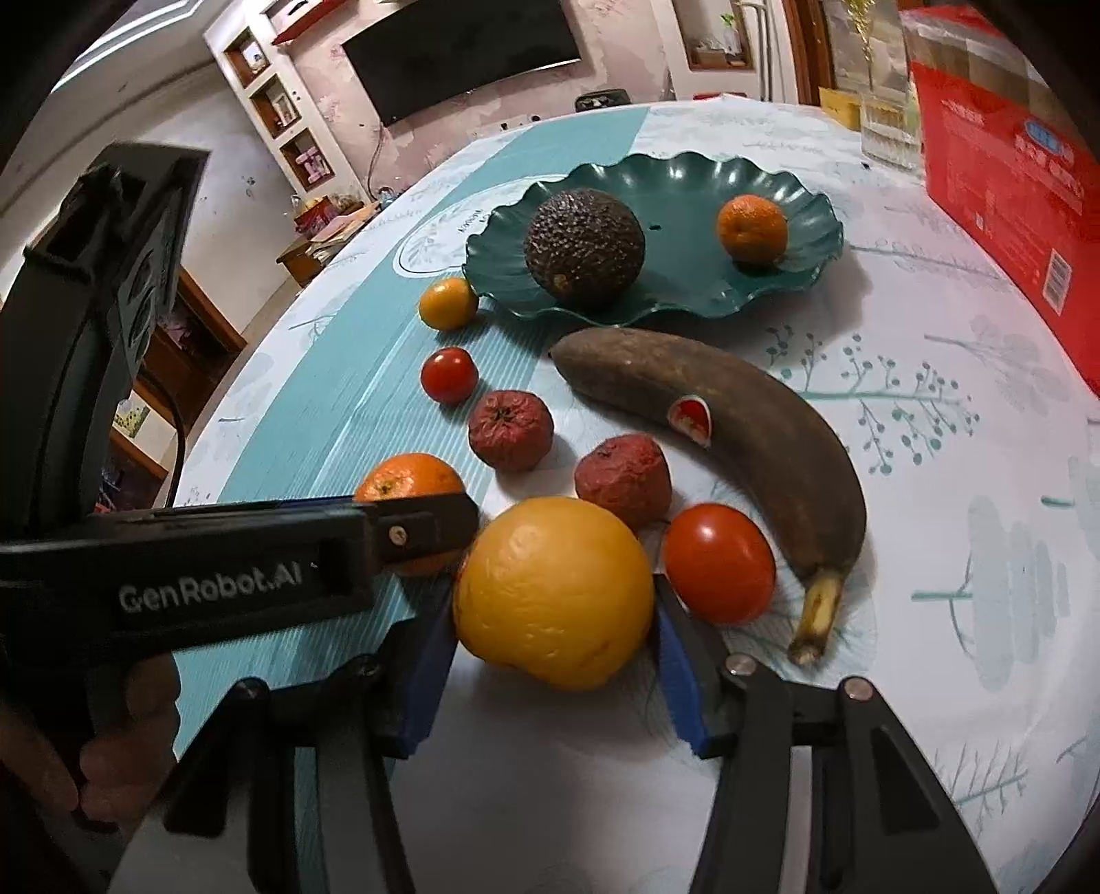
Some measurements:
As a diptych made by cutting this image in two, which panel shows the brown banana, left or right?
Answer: Right.
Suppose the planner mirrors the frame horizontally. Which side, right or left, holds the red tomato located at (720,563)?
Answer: Left.
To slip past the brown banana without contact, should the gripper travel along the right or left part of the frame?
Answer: Left.
